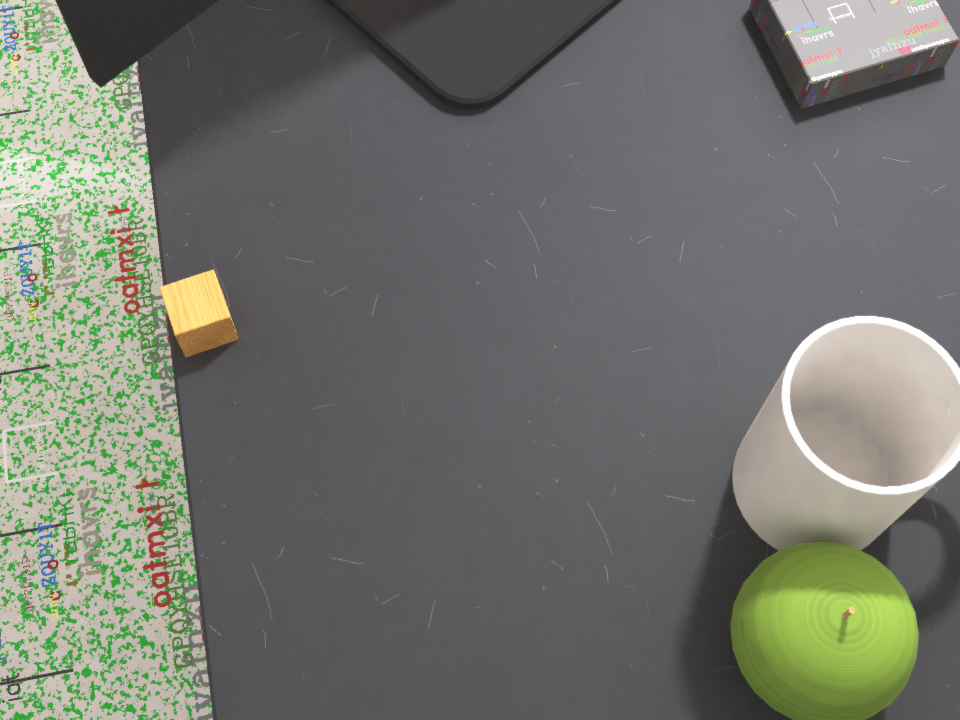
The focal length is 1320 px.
The block seen at 198,313 has a width of 2.8 centimetres.
